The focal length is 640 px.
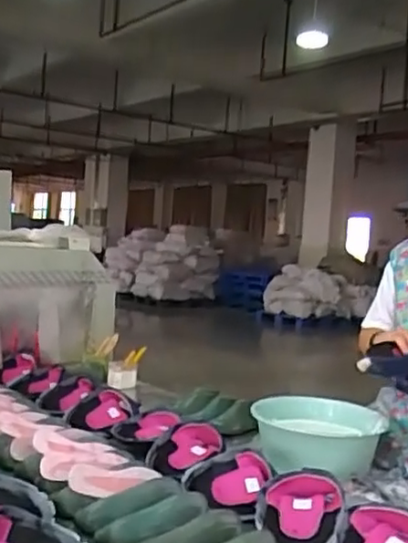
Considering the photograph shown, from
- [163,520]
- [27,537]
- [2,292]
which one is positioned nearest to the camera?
[27,537]

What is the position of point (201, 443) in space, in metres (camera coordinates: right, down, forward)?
(-0.008, 0.426, 1.598)

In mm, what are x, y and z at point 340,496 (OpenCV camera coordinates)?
(262, 437, 1268)

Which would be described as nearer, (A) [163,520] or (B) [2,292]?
(A) [163,520]

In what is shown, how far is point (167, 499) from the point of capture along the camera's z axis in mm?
1194

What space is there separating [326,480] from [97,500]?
44.6cm

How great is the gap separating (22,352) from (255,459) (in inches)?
47.19

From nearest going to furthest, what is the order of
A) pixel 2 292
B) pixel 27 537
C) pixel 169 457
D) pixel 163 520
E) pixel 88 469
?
pixel 27 537 → pixel 163 520 → pixel 88 469 → pixel 169 457 → pixel 2 292

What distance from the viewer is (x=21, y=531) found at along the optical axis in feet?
3.37

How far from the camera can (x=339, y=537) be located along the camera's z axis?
1.15 metres

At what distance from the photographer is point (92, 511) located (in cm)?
119.7

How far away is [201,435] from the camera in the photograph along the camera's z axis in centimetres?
161.4

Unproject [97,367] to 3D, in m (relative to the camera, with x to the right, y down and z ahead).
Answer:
(-0.405, 0.363, 2.405)

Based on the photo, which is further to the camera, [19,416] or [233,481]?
[19,416]

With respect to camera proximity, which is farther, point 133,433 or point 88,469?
point 133,433

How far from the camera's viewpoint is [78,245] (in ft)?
7.98

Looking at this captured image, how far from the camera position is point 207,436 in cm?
160.1

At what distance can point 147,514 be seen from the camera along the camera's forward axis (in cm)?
116.4

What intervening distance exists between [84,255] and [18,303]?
0.32 m

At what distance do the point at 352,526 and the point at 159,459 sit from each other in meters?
0.55

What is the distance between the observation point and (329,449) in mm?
1466

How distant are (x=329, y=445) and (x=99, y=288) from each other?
1.28 m

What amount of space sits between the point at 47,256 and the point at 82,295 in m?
0.19
